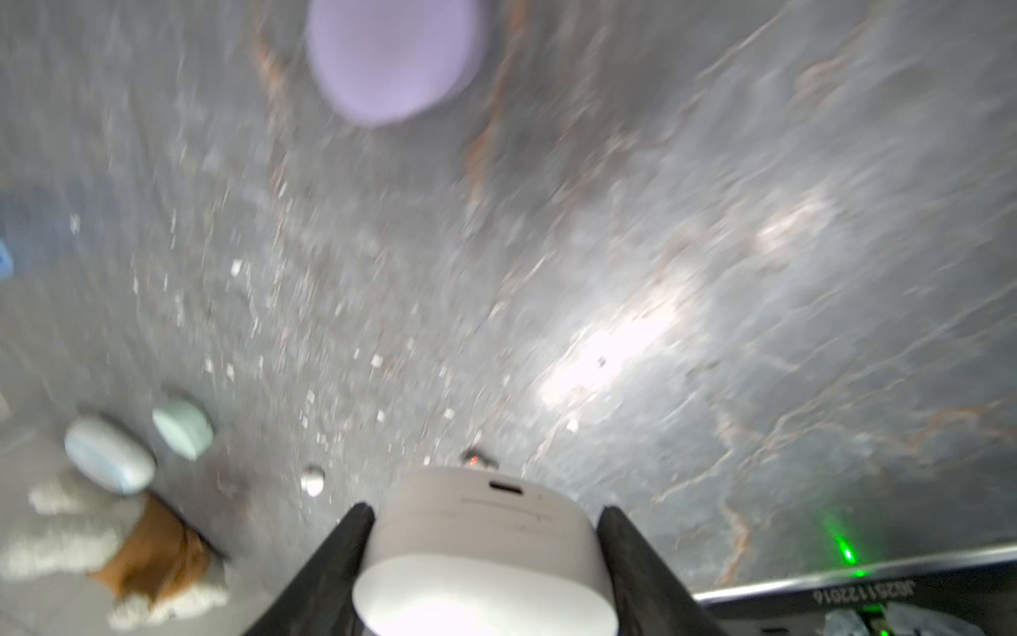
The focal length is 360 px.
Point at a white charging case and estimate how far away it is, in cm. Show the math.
Pixel: (482, 555)
Edge pixels: (365, 551), (601, 551)
Size in pixels = 601 - 365 = 236 px
Physical size: about 5.1 cm
Distance = focal length * physical size / size in pixels = 360 * 5.1 / 236 = 7.8 cm
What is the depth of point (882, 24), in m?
0.095
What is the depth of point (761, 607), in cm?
22.0
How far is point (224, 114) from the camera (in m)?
0.174
